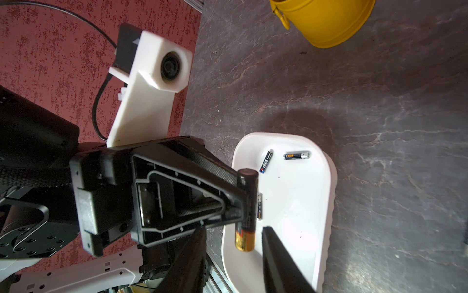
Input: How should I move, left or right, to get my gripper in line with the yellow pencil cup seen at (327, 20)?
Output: right
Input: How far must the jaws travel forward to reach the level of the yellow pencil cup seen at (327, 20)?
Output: 191mm
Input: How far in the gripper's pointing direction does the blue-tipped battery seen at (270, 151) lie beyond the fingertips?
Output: 210mm
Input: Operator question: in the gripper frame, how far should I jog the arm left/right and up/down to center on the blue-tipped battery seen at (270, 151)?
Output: right 73mm / down 65mm
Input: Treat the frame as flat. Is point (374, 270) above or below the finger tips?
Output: below
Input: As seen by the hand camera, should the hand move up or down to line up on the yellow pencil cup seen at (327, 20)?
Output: up
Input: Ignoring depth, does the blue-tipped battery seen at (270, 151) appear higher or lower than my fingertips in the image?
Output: higher
